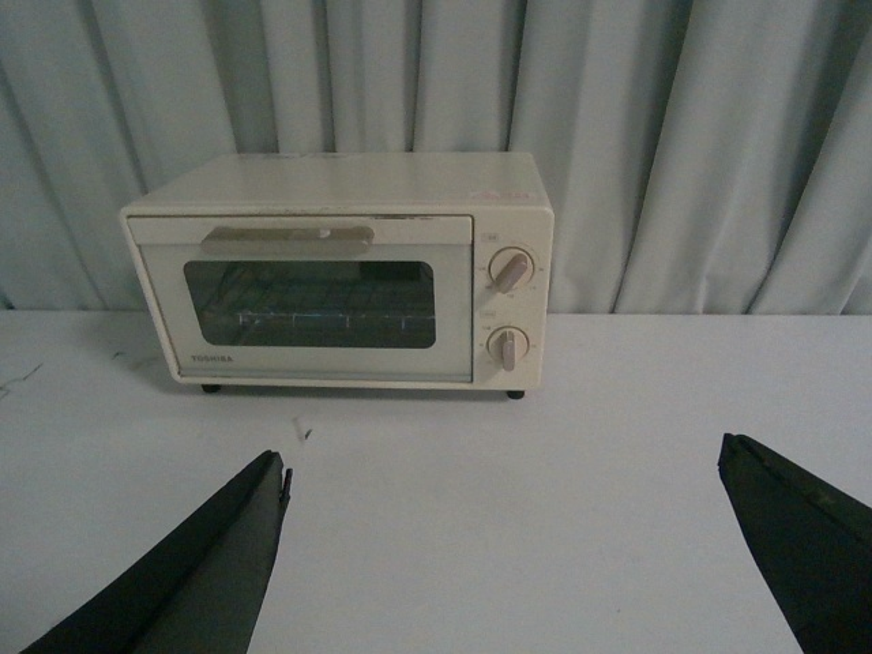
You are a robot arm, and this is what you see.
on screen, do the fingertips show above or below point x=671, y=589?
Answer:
above
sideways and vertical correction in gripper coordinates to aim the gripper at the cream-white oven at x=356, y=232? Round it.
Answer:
7 centimeters left, 7 centimeters down
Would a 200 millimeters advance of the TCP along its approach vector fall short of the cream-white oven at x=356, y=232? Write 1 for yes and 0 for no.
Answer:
1
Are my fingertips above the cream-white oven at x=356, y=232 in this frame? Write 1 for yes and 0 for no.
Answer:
0
